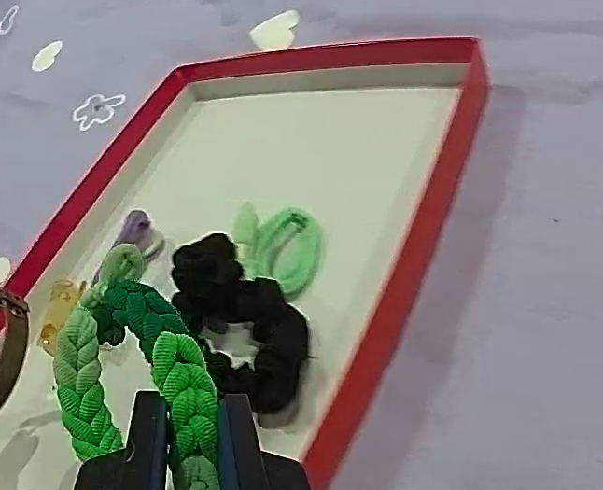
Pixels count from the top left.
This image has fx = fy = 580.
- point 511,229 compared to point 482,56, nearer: point 511,229
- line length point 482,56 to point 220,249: 15.7 cm
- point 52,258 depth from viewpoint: 30.9 cm
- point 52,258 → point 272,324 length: 16.4 cm
